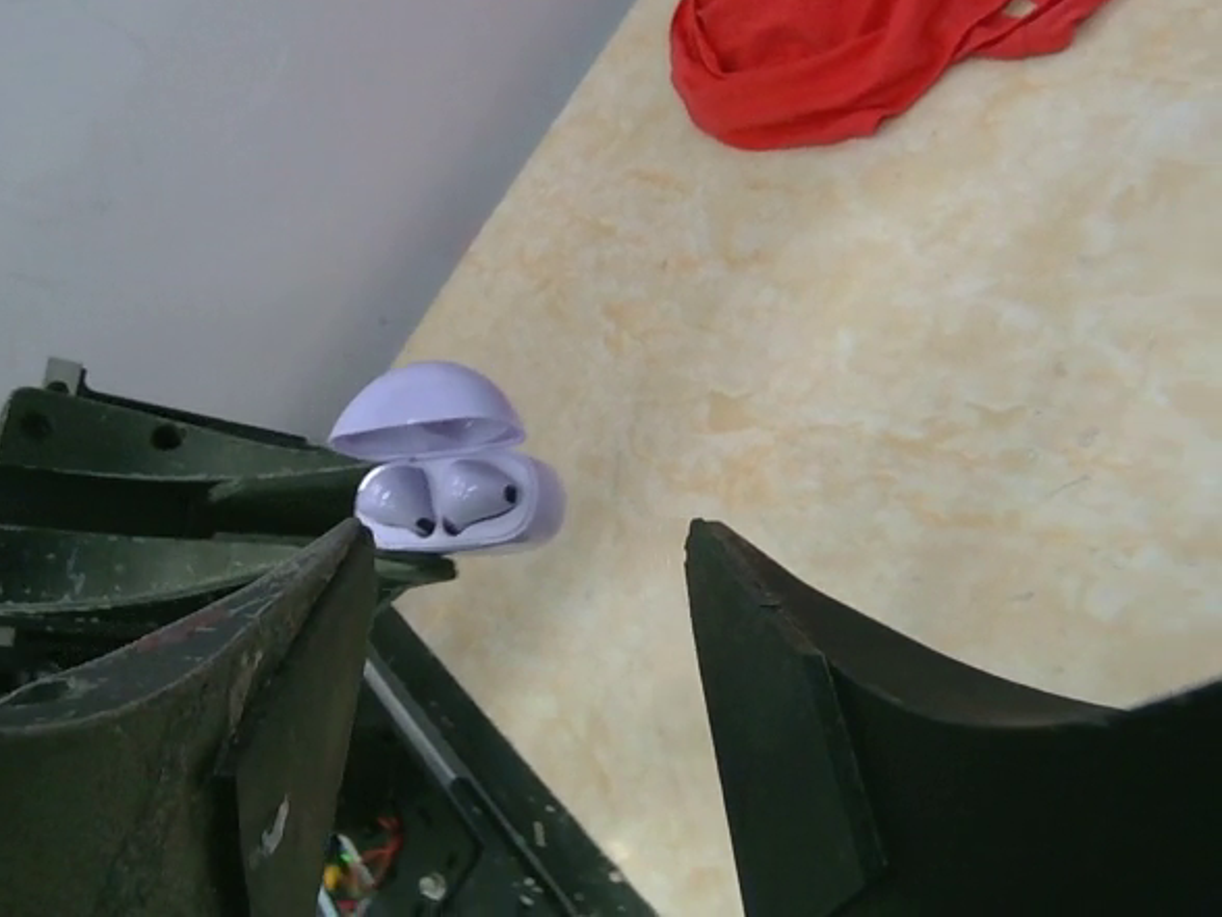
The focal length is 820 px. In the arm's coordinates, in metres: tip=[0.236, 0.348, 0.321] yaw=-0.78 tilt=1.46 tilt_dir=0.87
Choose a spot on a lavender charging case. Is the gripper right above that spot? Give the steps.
Lavender charging case: pixel (458, 485)
Where the gripper would land: (919, 769)
Error right in the image ≈ -0.025 m
Error up in the image ≈ 0.021 m
Image right, in the arm's axes = (cos(yaw), sin(yaw)) = (cos(-0.78), sin(-0.78)) = (0.711, -0.703)
Image up, in the arm's axes = (-sin(yaw), cos(yaw)) = (0.703, 0.711)
Move = error right · image right + error up · image up = -0.025 · (0.711, -0.703) + 0.021 · (0.703, 0.711) = (-0.003, 0.033) m
Target = tip + move = (0.236, 0.348) + (-0.003, 0.033) = (0.233, 0.381) m
Length of the move = √((-0.003)² + 0.033²) = 0.033 m
Lined up (within 0.02 m)? 0.033 ≥ 0.02, so no
